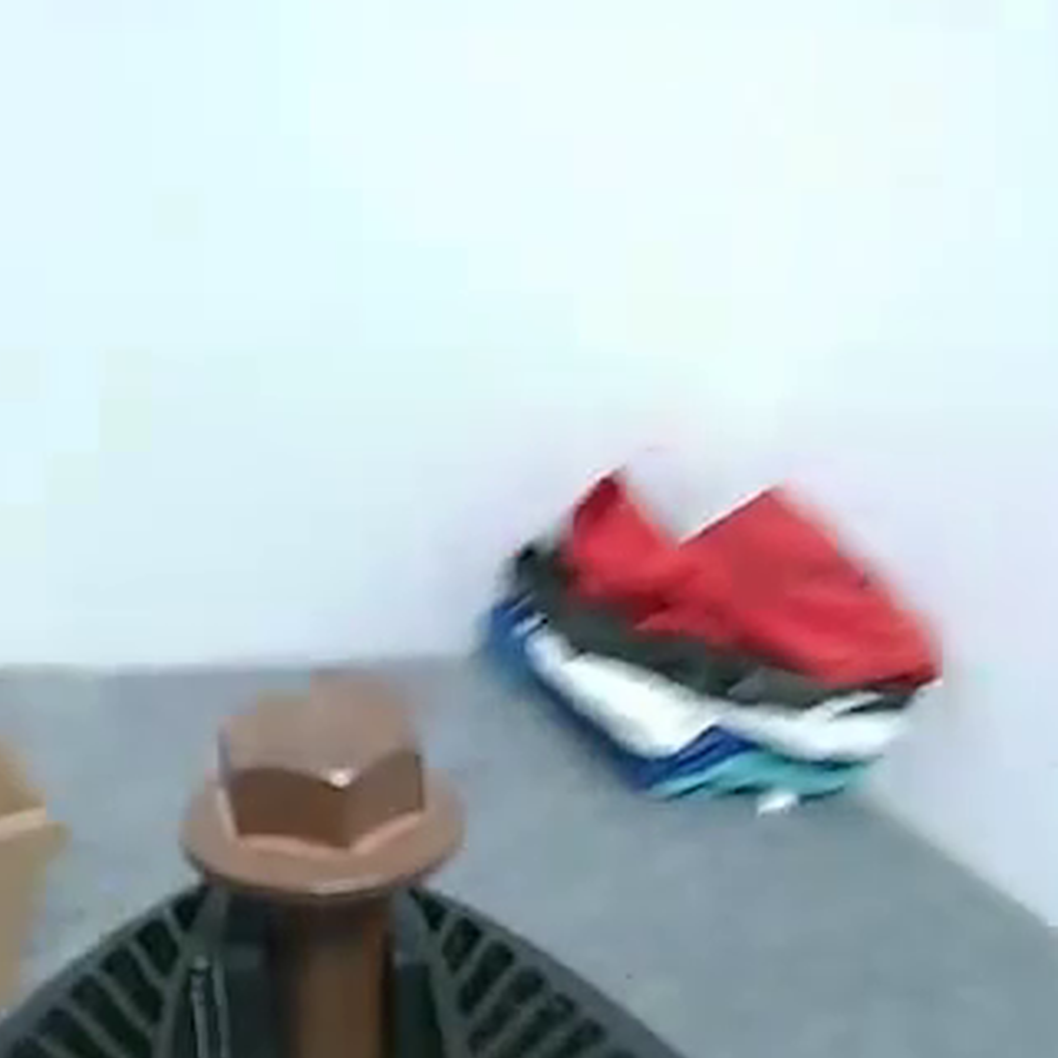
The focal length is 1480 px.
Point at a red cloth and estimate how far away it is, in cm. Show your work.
Location: (763, 581)
Opposite edges: (575, 517), (916, 619)
Size in the image = √((916 − 575)² + (619 − 517)²) = 356 px
True size ≈ 17.8 cm
Depth = focal length × true size / size in the image = 1480 × 17.8 / 356 = 74.0 cm
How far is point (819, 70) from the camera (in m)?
0.73
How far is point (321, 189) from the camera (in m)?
0.58
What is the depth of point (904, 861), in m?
0.71
